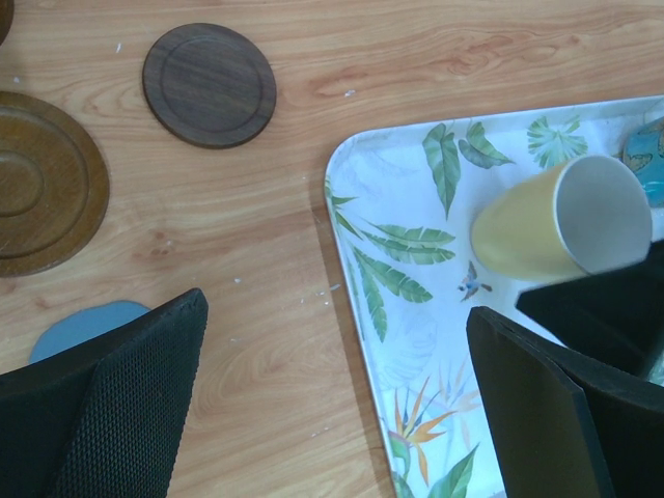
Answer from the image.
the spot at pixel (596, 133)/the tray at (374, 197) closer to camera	the tray at (374, 197)
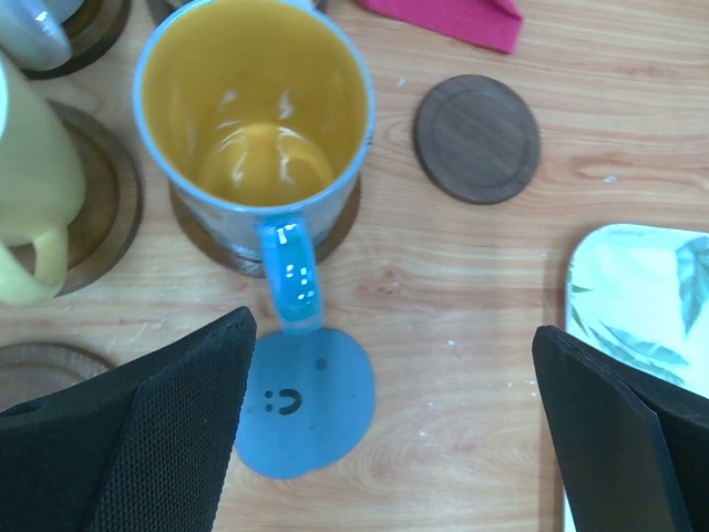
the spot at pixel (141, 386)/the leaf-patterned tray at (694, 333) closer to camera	the spot at pixel (141, 386)
